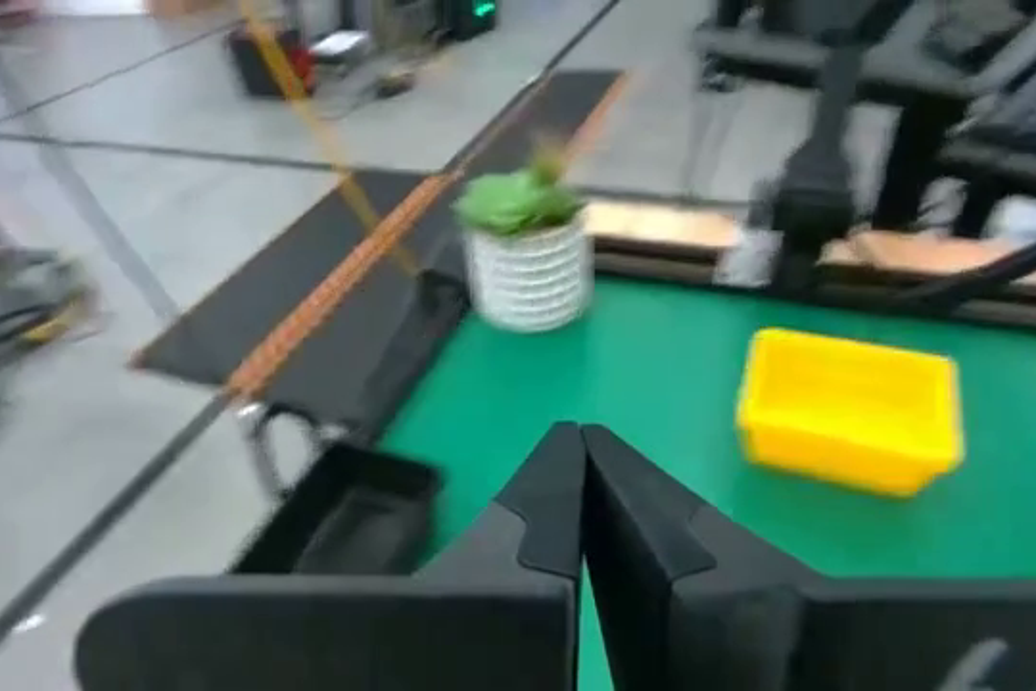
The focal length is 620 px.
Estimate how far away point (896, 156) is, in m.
0.89
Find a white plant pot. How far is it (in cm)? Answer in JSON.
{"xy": [528, 267], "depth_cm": 65.3}
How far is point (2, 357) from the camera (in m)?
2.24
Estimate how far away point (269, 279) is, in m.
2.51
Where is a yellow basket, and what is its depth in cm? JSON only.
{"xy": [848, 407], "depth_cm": 57.3}
